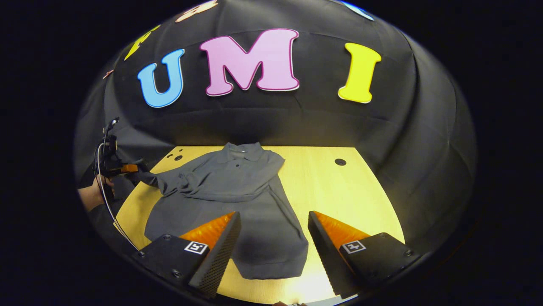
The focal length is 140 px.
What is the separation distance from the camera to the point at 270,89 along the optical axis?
45.9 centimetres

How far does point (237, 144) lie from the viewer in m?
0.723

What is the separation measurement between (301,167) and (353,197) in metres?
0.259

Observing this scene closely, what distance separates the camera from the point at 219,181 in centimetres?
48.8

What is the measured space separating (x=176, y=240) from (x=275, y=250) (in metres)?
0.289

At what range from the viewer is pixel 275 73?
1.341 feet

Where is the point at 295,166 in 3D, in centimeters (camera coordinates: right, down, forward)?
(9.9, 4.8, 57.6)

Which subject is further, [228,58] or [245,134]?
[245,134]

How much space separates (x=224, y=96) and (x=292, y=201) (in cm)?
52.0

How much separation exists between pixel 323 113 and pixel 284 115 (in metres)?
0.173

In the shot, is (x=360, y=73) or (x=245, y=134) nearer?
(x=360, y=73)

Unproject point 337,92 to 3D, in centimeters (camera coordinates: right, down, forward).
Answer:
(26.5, -29.1, 45.0)

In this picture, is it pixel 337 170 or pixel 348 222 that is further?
pixel 337 170

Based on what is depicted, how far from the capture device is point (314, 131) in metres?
0.626

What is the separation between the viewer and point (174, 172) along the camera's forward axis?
1.720 feet

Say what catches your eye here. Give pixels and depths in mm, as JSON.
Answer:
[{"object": "garment", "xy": [237, 199], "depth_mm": 405}]

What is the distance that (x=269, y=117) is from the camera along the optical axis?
57.4cm

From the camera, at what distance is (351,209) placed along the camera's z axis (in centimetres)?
35.9
